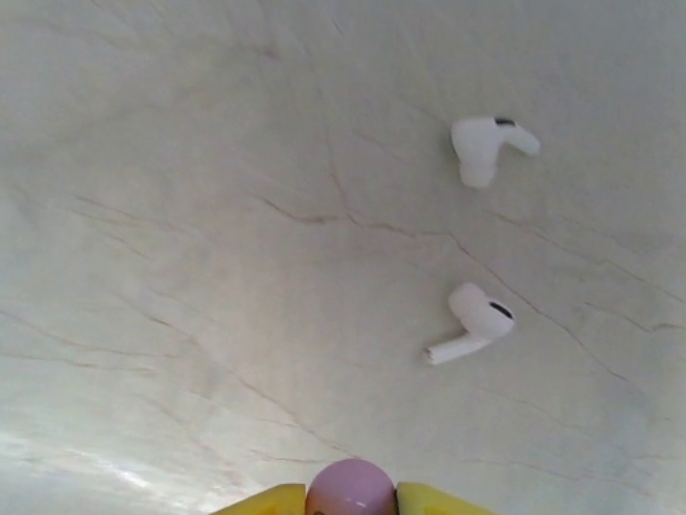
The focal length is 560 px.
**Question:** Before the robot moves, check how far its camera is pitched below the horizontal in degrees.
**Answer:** 79°.

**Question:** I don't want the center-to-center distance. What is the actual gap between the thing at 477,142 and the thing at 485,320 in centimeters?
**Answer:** 3.2cm.

